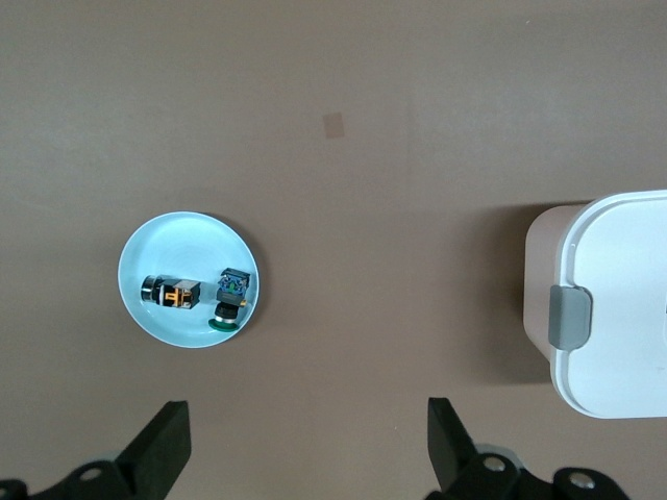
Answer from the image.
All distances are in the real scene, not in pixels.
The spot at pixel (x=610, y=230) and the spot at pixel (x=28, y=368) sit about 75 cm from each other.
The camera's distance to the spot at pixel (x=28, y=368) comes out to 57 cm.
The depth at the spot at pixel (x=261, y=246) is 54 cm.
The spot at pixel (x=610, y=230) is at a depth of 38 cm.
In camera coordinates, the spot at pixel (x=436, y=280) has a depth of 55 cm.
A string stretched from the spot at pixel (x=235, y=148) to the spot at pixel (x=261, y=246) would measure 13 cm.
